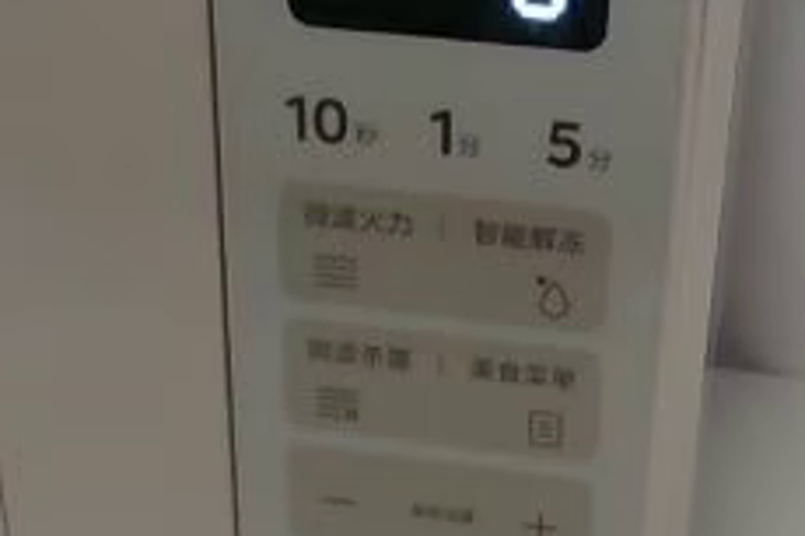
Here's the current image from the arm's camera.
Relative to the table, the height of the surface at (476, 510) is 0.12 m.
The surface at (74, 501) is 0.11 m above the table.
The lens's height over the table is 0.27 m.
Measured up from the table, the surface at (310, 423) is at 0.13 m.
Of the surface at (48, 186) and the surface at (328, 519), the surface at (48, 186) is higher.
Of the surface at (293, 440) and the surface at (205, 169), the surface at (293, 440) is lower.
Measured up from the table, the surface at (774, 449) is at 0.00 m.
